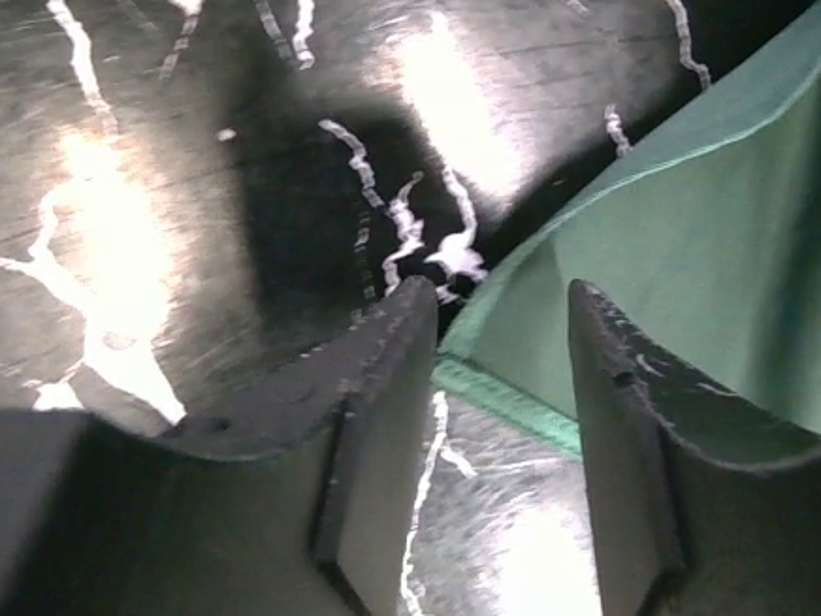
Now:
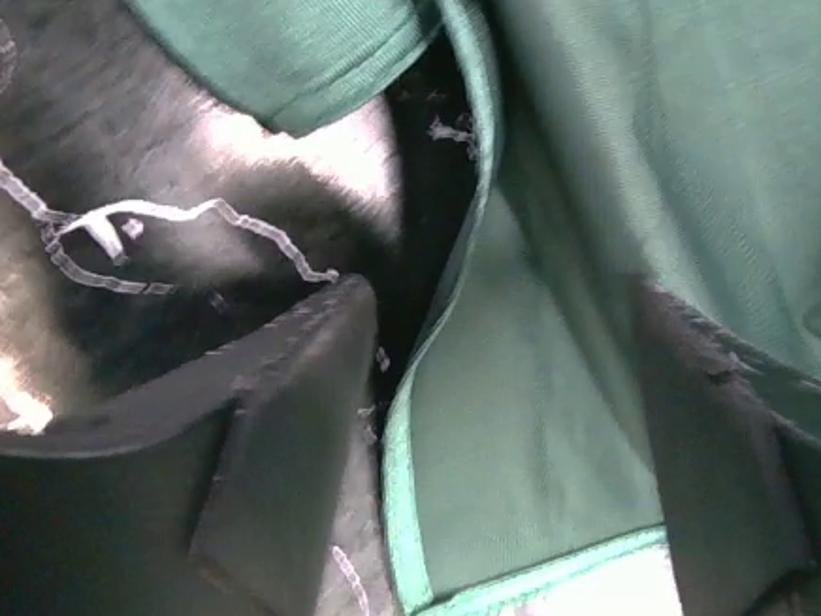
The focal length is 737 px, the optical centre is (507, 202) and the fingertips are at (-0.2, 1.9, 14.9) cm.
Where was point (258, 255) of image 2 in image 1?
[658, 21]
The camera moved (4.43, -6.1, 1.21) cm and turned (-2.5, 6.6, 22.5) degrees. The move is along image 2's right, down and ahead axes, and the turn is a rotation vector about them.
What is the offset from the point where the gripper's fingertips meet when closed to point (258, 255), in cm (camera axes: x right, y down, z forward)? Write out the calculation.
Same point in image 1: (658, 21)
Lens distortion: small
Without the rotation = (658, 21) rotated by (2.5, -6.6, -22.5) degrees = (488, -38)
Shift in y = -38 − 255 = -293 px
Pixels from centre = -38 − 202 = -240 px
Depth = (focal length × move down − pixels from centre × move ahead) / shift = (737 × (-6.1) − (-240) × 1.21) / (-293) = (-4495.7 − (-290.4)) / (-293) = -4205.3 / (-293) = 14.4 cm
Right of the camera = (x − centre x) × depth / focal length = (258 − 507) × 14.4 / 737 = -4.9 cm
Down from the camera = (y − centre y) × depth / focal length = (255 − 202) × 14.4 / 737 = 1.0 cm
Offset = (right, down, depth) − fingertips = (-4.9, 1.0, 14.4) − (-0.2, 1.9, 14.9) = (-4.7, -0.9, -0.5) cm
Between the fingers? maybe
